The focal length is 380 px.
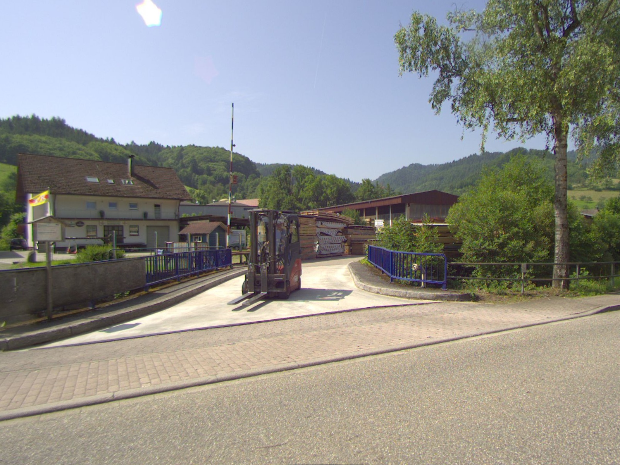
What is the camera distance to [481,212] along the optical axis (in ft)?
73.0

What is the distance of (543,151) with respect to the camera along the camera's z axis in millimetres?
10689

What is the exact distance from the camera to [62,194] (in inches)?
1770

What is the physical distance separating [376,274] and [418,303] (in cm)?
399

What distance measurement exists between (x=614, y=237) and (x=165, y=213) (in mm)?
53423

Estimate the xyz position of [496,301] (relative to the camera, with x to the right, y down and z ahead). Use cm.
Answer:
(447, 160, 890)

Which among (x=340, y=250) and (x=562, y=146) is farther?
(x=340, y=250)

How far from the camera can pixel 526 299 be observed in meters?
9.07

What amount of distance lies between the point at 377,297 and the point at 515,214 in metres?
15.6

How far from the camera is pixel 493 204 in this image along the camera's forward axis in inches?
843

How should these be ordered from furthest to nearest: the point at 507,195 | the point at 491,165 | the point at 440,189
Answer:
the point at 440,189
the point at 491,165
the point at 507,195

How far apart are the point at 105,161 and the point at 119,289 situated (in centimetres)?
5039

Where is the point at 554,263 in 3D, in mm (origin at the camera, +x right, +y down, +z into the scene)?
(6961, 853, 10460)

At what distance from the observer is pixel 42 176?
44739 millimetres

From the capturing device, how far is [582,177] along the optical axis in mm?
19902

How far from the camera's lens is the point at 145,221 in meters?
50.6

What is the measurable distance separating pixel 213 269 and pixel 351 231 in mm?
22774

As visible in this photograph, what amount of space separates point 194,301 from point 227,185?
10.6 m

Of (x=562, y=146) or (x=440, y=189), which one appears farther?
(x=440, y=189)

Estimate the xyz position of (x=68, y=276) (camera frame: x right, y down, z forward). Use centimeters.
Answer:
(-461, 80, 756)

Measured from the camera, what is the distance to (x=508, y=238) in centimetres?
2206

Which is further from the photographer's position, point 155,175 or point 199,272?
point 155,175

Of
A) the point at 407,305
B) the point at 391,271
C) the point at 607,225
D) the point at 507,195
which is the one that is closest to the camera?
the point at 407,305
